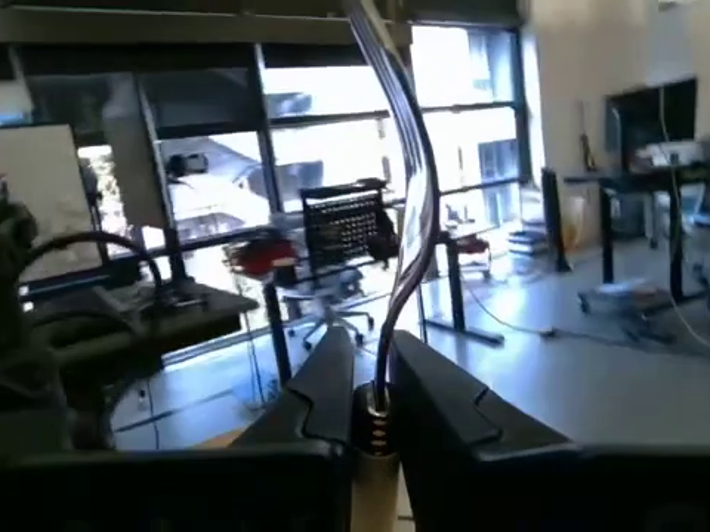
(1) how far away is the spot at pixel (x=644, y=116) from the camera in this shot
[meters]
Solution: 2.83 m
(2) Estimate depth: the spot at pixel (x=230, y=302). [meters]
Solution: 1.04 m
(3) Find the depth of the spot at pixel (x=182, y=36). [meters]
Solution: 3.27 m
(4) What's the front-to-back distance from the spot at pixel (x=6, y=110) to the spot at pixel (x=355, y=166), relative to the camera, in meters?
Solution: 1.32 m
